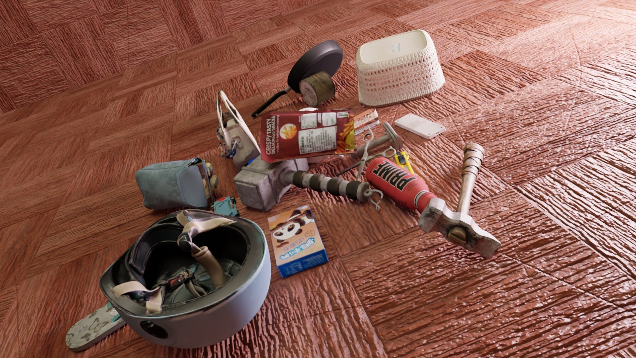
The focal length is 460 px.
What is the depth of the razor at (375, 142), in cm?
105.6
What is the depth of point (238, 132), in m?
1.121
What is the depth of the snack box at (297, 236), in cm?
84.2
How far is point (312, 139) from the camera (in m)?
0.953
